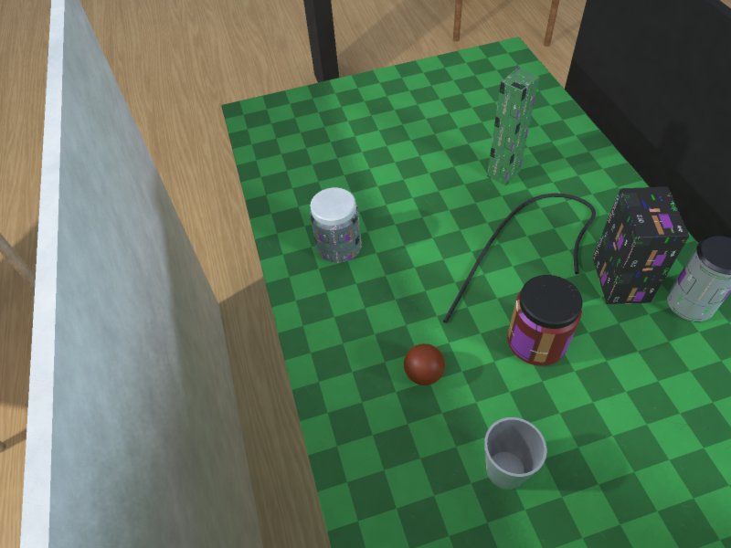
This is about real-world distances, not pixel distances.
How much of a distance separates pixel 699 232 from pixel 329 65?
1473 mm

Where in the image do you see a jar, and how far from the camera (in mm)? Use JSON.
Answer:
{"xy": [545, 320], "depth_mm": 736}

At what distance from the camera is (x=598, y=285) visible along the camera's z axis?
897 millimetres

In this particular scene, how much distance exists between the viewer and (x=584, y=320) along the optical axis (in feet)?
2.827

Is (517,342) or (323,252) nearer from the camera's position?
(517,342)

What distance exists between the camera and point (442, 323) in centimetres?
87.2

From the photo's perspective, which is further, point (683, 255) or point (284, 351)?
point (683, 255)

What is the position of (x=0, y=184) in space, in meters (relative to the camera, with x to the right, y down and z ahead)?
(-1.331, -0.325, 2.133)

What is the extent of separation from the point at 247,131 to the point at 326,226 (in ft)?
1.313

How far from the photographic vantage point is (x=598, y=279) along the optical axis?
90.3cm

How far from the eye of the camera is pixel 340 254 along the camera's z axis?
92.9 centimetres

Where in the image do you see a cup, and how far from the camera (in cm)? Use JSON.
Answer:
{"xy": [513, 452], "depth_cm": 74.2}

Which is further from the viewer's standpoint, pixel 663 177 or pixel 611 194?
pixel 663 177

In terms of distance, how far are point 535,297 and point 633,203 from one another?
0.192 metres

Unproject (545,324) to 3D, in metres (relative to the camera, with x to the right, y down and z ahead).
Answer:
(0.227, 0.064, 0.740)

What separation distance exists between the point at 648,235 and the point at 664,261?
0.065 meters

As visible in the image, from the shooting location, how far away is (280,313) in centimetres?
90.0

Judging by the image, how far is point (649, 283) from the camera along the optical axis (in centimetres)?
83.3

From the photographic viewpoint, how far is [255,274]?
5.951ft
